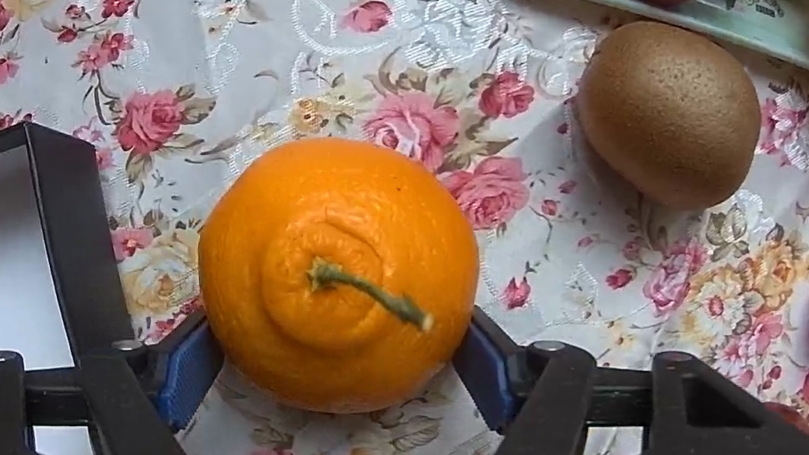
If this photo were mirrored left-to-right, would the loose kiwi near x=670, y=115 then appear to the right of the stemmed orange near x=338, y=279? no
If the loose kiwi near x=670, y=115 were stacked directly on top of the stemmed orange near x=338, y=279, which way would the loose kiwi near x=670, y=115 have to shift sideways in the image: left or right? left
